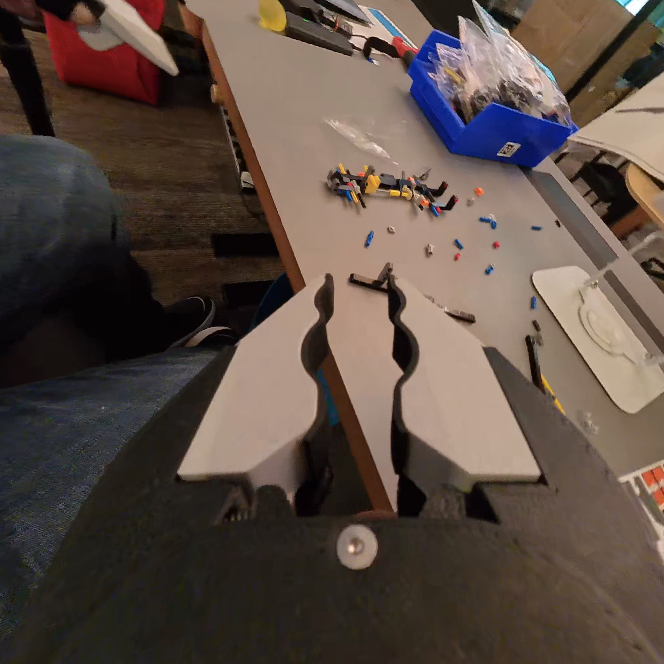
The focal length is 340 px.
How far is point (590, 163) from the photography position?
1.816 m

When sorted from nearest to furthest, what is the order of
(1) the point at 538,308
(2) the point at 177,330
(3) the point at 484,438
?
(3) the point at 484,438
(1) the point at 538,308
(2) the point at 177,330

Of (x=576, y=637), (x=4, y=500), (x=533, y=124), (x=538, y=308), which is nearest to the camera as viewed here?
(x=576, y=637)

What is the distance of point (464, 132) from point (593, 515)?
62.9 cm

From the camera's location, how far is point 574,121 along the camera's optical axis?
3.215 meters

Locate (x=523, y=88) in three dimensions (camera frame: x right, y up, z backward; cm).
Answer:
(31.8, 40.5, -50.9)

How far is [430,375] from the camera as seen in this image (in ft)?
0.275

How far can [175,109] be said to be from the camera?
54.93 inches

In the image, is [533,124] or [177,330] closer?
[533,124]

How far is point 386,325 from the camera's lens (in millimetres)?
344

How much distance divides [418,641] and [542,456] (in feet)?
0.131

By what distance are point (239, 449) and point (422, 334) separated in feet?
0.185

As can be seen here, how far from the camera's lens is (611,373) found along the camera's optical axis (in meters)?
0.435

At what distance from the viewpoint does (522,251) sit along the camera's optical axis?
0.508 meters

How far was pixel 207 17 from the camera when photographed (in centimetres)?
50.0

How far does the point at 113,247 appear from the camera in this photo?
0.394 m

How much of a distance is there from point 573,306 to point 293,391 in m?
0.550

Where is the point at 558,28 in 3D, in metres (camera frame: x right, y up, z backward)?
(1.821, 2.432, -2.406)

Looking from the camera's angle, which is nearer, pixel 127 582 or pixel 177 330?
pixel 127 582

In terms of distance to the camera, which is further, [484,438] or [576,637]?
[484,438]

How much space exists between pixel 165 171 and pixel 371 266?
1175 millimetres

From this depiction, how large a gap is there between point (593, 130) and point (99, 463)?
0.676 meters

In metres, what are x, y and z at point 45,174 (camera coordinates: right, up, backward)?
(-0.267, 0.152, -0.338)
